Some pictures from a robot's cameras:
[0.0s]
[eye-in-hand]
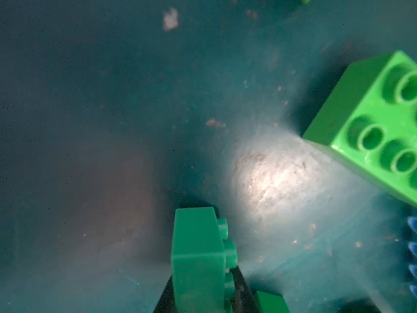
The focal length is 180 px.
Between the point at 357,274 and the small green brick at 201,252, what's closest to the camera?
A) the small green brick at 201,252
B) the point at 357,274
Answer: A
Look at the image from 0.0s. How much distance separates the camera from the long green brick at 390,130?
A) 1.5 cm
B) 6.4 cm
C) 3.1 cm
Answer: B
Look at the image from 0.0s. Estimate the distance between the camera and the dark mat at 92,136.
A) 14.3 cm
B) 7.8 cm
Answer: B
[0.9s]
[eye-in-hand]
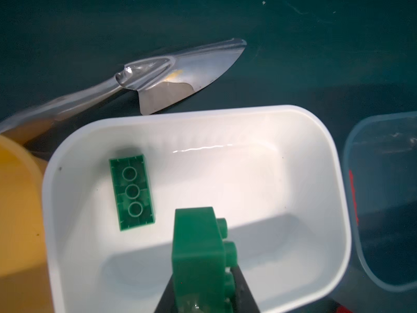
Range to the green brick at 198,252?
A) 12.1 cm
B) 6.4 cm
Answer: B
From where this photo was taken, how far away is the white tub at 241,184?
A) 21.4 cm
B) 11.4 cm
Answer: A
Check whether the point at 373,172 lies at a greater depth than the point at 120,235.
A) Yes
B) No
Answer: A
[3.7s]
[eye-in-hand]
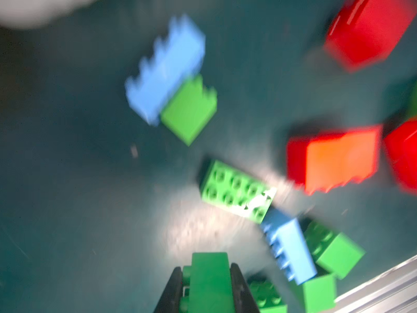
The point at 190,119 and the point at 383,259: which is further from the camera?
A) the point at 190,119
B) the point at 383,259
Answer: B
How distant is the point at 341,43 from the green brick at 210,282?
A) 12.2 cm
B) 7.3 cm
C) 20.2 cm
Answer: C
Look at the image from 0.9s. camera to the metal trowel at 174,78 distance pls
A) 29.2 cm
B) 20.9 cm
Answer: B
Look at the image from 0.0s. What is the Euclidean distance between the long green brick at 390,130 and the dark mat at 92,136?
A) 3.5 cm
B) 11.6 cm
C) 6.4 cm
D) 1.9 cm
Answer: B
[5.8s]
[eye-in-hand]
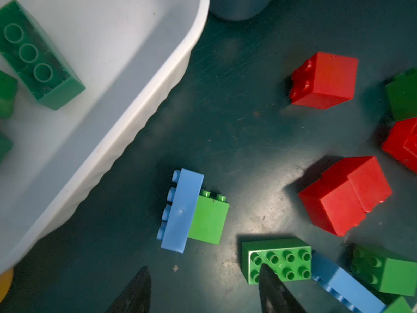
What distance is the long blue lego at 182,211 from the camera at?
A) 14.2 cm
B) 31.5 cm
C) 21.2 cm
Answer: A
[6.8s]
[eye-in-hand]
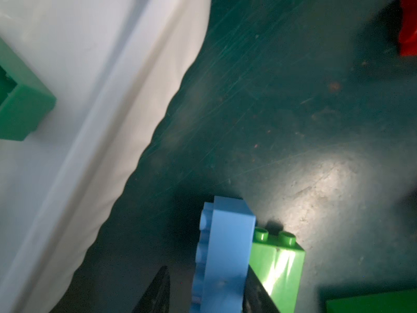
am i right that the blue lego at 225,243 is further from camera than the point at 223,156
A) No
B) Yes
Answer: A
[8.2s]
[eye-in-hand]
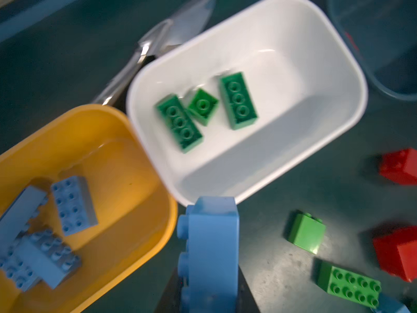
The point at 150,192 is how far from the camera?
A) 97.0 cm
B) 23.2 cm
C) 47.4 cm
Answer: B
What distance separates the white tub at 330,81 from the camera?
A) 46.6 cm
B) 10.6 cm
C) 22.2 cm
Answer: C
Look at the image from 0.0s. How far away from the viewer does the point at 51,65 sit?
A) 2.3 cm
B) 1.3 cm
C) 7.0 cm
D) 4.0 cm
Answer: C
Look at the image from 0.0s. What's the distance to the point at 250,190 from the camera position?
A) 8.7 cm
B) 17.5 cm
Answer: A
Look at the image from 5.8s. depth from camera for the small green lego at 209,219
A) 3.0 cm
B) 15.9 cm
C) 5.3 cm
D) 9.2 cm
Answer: B
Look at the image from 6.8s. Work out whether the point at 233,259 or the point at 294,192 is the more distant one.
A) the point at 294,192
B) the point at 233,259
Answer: A
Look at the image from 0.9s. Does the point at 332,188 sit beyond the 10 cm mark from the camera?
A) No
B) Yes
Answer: B
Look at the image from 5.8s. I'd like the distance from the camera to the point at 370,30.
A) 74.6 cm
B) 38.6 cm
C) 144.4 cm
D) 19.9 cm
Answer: D
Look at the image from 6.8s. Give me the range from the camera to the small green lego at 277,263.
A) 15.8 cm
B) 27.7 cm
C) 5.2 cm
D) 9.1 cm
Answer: D
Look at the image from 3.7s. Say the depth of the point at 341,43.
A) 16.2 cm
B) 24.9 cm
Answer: A
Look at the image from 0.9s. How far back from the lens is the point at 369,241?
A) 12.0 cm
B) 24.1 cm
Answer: B
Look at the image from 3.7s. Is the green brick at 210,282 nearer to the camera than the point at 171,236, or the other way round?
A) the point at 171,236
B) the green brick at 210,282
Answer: B
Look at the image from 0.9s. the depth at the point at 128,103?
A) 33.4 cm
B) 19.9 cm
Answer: B
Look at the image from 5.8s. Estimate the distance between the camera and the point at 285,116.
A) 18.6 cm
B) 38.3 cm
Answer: A
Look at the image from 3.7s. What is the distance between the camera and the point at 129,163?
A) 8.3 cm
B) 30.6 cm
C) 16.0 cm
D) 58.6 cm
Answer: C
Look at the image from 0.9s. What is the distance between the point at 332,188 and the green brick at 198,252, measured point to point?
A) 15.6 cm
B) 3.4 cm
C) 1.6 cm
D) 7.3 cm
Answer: A
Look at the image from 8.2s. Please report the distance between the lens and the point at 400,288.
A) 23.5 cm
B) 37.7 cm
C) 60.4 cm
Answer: A
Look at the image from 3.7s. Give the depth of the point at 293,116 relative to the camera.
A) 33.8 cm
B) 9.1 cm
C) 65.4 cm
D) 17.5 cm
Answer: D
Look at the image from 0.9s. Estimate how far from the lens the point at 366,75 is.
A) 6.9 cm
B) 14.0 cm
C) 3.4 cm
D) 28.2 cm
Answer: D
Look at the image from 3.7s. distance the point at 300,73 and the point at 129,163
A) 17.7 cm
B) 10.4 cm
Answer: A
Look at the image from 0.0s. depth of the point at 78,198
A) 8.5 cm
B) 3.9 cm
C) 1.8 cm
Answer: A
